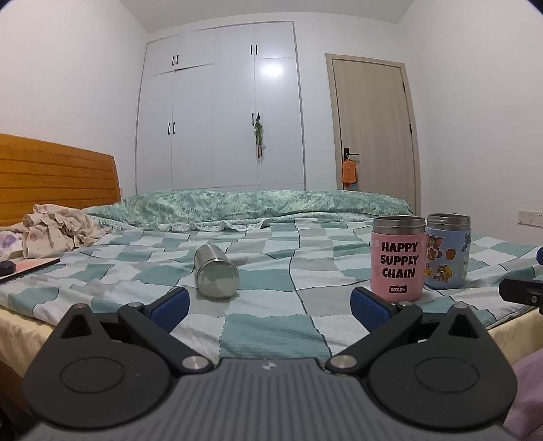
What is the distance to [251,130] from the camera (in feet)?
7.29

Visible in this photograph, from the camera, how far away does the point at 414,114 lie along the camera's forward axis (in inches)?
85.12

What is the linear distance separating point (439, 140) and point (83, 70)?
3053 millimetres

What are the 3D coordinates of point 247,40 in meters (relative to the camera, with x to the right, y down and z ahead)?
(-0.246, -1.920, 2.107)

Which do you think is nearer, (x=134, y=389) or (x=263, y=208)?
(x=134, y=389)

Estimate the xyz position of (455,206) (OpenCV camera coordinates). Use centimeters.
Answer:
(154.5, -16.4, 172.1)

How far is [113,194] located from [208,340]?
204.3cm

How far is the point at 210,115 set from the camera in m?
2.21

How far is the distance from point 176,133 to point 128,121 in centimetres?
53.6

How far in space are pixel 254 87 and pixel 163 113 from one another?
0.95 m

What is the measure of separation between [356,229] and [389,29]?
2746mm

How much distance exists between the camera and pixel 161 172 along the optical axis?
7.517 ft

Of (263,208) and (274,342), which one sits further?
(263,208)

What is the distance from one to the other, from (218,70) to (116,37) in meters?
1.13

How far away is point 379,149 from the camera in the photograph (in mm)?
2206

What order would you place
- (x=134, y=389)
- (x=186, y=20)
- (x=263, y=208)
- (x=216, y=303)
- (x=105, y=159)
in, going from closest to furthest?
(x=134, y=389) < (x=216, y=303) < (x=263, y=208) < (x=105, y=159) < (x=186, y=20)

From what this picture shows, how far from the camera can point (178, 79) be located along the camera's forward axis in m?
2.17

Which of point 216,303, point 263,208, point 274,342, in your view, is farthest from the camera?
point 263,208

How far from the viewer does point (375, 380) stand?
0.05 meters

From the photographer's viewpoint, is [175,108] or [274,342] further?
[175,108]

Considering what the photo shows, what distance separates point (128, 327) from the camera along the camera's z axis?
3.04 inches

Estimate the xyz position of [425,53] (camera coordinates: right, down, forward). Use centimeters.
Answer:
(148.8, -167.4, 169.0)

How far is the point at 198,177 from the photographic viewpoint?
2285 mm
